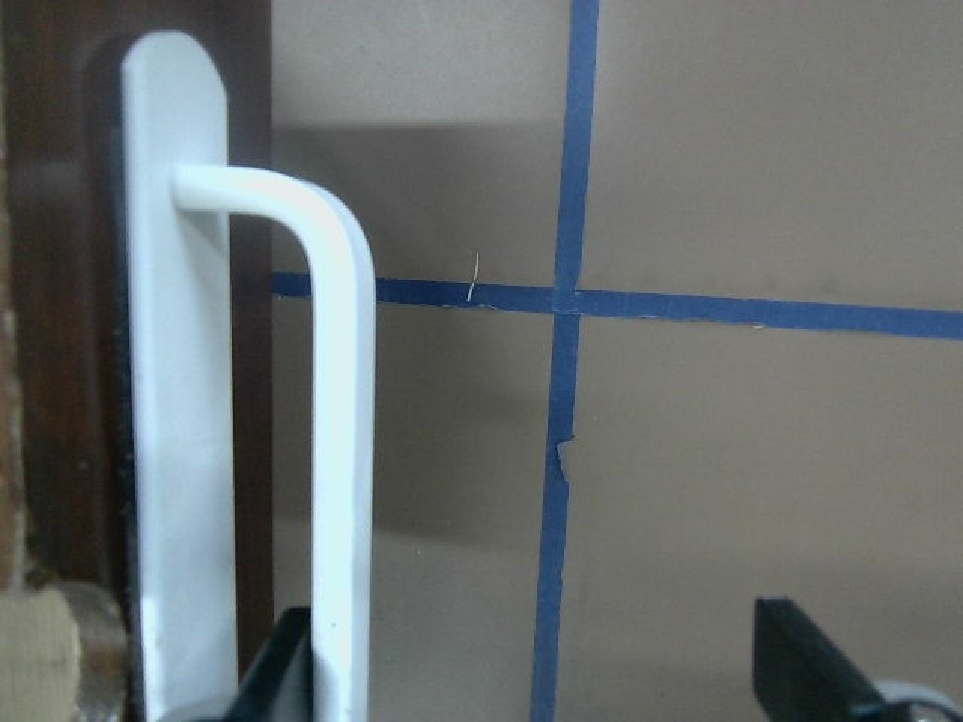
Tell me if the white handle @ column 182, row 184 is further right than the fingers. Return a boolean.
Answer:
False
